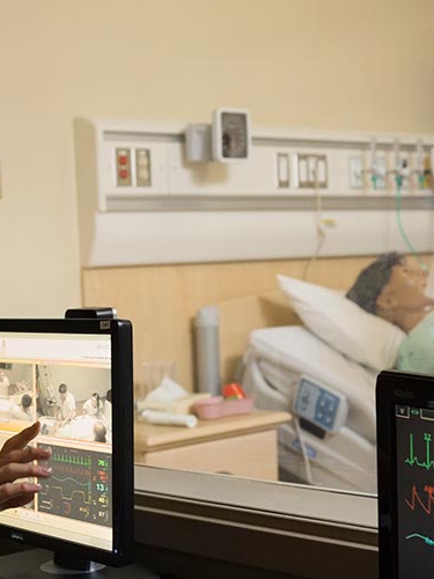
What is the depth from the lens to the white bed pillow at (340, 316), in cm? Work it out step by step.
Opposite edges: (275, 278), (397, 352)
Real size parallel to the image plane: about 39.9 cm
Size in pixels = sqrt((397 - 275)^2 + (352 - 278)^2) = 143 px
Focal length: about 1110 px
Depth = focal length * real size / size in pixels = 1110 * 39.9 / 143 = 309.7 cm
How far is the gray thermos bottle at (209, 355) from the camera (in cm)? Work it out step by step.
Opposite edges: (206, 306), (209, 394)
Real size parallel to the image plane: about 26.1 cm
Size in pixels = sqrt((209 - 206)^2 + (394 - 306)^2) = 88 px
Depth = focal length * real size / size in pixels = 1110 * 26.1 / 88 = 329.2 cm
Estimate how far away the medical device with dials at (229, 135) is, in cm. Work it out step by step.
Opposite edges: (231, 108), (231, 161)
Real size parallel to the image plane: about 15.6 cm
Size in pixels = 161 - 108 = 53 px
Depth = focal length * real size / size in pixels = 1110 * 15.6 / 53 = 326.7 cm
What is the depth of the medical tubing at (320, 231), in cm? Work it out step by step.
Opposite edges: (321, 188), (307, 280)
Real size parallel to the image plane: about 28.6 cm
Size in pixels = sqrt((321 - 307)^2 + (280 - 188)^2) = 93 px
Depth = focal length * real size / size in pixels = 1110 * 28.6 / 93 = 341.4 cm
